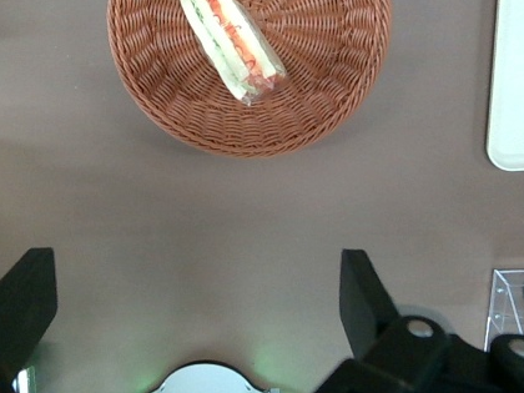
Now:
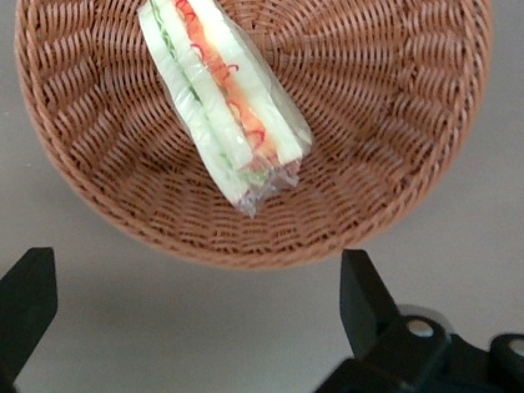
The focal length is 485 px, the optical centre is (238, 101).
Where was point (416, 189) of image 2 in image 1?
[350, 104]
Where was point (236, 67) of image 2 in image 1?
[239, 27]
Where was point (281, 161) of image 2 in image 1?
[264, 76]
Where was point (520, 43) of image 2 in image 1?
[419, 15]
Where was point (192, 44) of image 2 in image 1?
[214, 14]
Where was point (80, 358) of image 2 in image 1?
[135, 233]
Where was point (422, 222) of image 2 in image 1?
[362, 134]
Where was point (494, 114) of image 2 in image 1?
[405, 61]
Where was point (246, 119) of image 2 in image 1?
[245, 54]
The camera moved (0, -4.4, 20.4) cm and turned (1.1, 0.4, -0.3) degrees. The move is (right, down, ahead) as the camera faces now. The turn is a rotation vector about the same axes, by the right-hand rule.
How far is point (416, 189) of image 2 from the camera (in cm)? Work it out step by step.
In image 1: (350, 104)
Lens distortion: small
Without the rotation = (350, 104) rotated by (-1.1, -0.4, 0.3) degrees = (346, 114)
Disparity in y = 114 - 189 = -75 px
Pixels from centre = 114 - 101 = 13 px
Depth = (focal length · move down - pixels from centre · move ahead) / disparity = (485 · (-4.4) - 13 · 20.4) / (-75) = (-2134 - 265.2) / (-75) = -2399.2 / (-75) = 32.0 cm
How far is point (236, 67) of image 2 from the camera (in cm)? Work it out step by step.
In image 1: (239, 27)
Lens distortion: small
Without the rotation = (239, 27) rotated by (-1.1, -0.4, 0.3) degrees = (236, 36)
Disparity in y = 36 - 67 = -31 px
Pixels from centre = 36 - 101 = -65 px
Depth = (focal length · move down - pixels from centre · move ahead) / disparity = (485 · (-4.4) - (-65) · 20.4) / (-31) = (-2134 - (-1326)) / (-31) = -808 / (-31) = 26.1 cm
